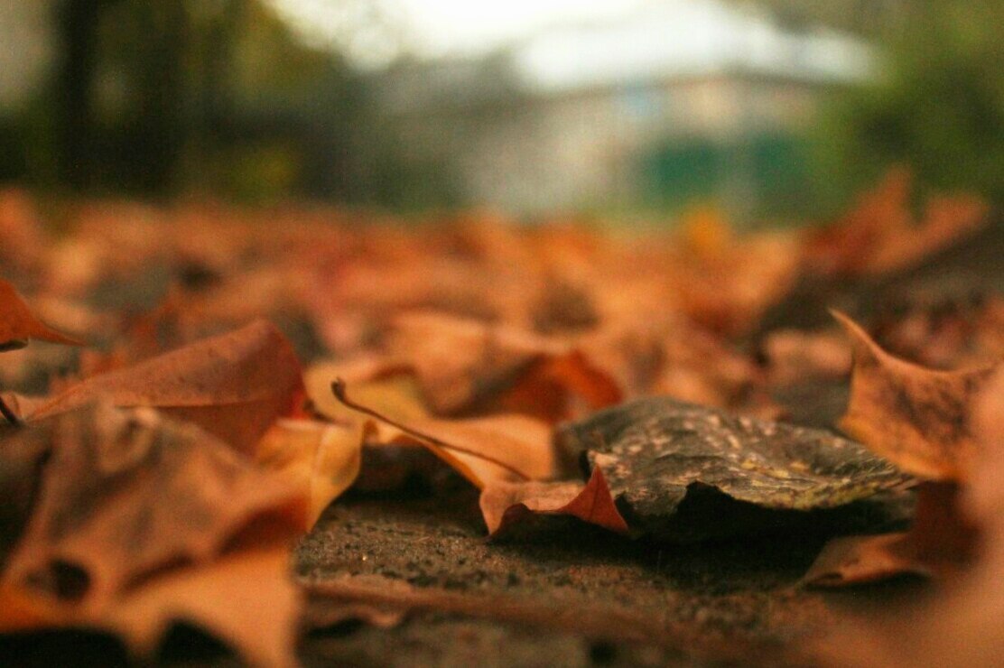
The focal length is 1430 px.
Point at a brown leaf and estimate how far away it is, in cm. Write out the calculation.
Location: (205, 385)
Opposite edges: (26, 417), (299, 376)
Span in pixels = √((299 − 26)² + (417 − 376)²) = 276 px
Real span ≈ 7.5 cm
Distance = focal length × real span / span in pixels = 1430 × 7.5 / 276 = 38.9 cm
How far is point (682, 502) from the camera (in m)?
0.363
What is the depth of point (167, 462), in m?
0.307
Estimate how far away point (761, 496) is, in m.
0.355
